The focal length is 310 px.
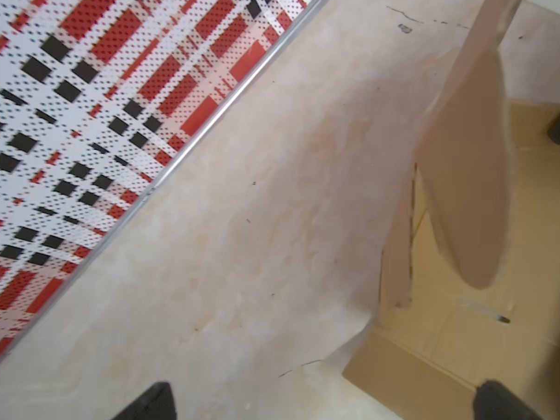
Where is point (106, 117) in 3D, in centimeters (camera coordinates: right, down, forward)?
(-23.0, -11.7, 46.9)

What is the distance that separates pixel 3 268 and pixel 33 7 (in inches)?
12.89

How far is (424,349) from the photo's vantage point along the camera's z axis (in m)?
0.24

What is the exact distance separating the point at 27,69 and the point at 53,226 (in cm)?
20.6

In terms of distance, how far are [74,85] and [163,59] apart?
0.11 meters

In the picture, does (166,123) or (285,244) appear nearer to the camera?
(285,244)

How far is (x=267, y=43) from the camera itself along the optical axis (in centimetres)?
52.9

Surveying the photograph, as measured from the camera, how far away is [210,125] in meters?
0.52

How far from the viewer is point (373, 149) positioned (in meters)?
0.34

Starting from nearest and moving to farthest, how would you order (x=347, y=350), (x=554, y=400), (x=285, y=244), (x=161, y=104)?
(x=554, y=400) < (x=347, y=350) < (x=285, y=244) < (x=161, y=104)

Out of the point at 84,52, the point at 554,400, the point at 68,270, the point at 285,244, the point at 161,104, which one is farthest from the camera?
the point at 68,270

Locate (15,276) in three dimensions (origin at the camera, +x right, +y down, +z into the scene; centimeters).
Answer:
(-37.7, 9.2, 51.2)

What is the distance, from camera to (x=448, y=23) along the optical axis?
1.157ft

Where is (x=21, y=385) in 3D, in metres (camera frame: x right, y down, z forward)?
(-0.348, 0.226, 0.478)

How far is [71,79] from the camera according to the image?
1.397ft

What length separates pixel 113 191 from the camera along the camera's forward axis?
0.53 meters

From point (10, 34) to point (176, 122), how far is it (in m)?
0.20

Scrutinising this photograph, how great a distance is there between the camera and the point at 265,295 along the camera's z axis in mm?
339

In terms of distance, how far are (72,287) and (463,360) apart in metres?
0.53

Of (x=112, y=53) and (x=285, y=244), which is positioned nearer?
(x=285, y=244)

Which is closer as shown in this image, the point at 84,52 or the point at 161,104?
the point at 84,52

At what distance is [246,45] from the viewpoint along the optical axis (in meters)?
0.52

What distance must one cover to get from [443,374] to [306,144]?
27.2 centimetres
